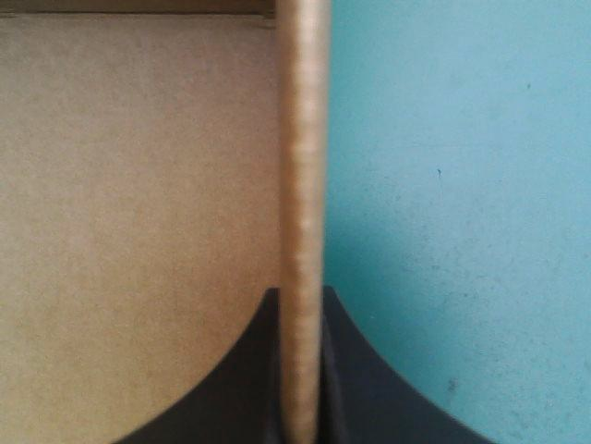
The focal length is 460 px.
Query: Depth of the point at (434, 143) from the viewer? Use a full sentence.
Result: The image puts the point at (434, 143) at a depth of 33.9 cm.
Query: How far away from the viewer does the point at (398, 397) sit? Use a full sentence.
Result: The distance between the lens and the point at (398, 397) is 7.2 cm.
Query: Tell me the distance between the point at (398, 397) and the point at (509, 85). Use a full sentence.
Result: Measured in 3D, the distance from the point at (398, 397) to the point at (509, 85) is 31.8 cm.
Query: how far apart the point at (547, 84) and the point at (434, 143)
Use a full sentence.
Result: The distance from the point at (547, 84) to the point at (434, 143) is 8.7 cm.
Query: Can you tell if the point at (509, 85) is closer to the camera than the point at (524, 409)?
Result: no
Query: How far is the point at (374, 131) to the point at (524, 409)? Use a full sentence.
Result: distance from the point at (374, 131) to the point at (524, 409) is roughly 21.1 cm
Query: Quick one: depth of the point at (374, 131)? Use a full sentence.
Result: The camera sees the point at (374, 131) at a depth of 35.2 cm.
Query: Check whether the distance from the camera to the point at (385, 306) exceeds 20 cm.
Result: yes
